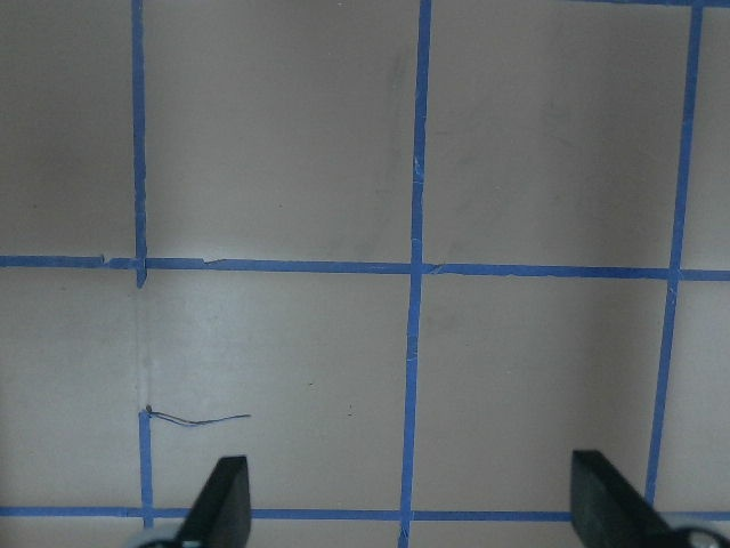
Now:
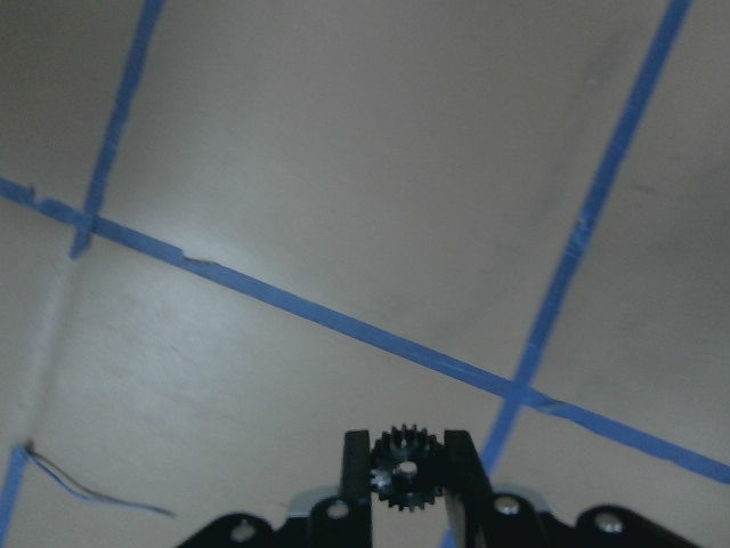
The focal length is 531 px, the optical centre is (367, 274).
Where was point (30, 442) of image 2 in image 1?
[148, 406]
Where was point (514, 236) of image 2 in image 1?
[382, 184]
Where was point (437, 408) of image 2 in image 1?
[377, 294]
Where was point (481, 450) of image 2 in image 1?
[409, 308]
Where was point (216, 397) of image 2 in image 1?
[251, 336]
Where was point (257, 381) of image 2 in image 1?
[271, 318]
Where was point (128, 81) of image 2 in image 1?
[137, 174]
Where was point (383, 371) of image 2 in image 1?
[340, 285]
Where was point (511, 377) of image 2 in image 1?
[409, 261]
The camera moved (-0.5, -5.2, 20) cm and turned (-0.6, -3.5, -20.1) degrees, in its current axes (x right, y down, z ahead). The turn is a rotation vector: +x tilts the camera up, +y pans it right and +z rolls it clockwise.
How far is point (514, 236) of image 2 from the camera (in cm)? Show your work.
Same point in image 1: (382, 184)
Lens distortion: small
Without the rotation = (382, 184) rotated by (0.6, 3.5, 20.1) degrees = (445, 194)
Parallax in x = 445 - 514 = -69 px
Pixels from centre = 445 - 367 = 78 px
Depth = (focal length × move right - pixels from centre × move ahead) / parallax = (531 × (-0.5) - 78 × 20) / (-69) = (-265.5 - 1560) / (-69) = -1825.5 / (-69) = 26.5 cm
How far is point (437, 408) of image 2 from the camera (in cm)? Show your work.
Same point in image 1: (377, 294)
Lens distortion: small
Without the rotation = (377, 294) rotated by (0.6, 3.5, 20.1) degrees = (402, 296)
Parallax in y = 296 - 408 = -112 px
Pixels from centre = 296 - 274 = 22 px
Depth = (focal length × move down - pixels from centre × move ahead) / parallax = (531 × (-5.2) - 22 × 20) / (-112) = (-2761.2 - 440) / (-112) = -3201.2 / (-112) = 28.6 cm
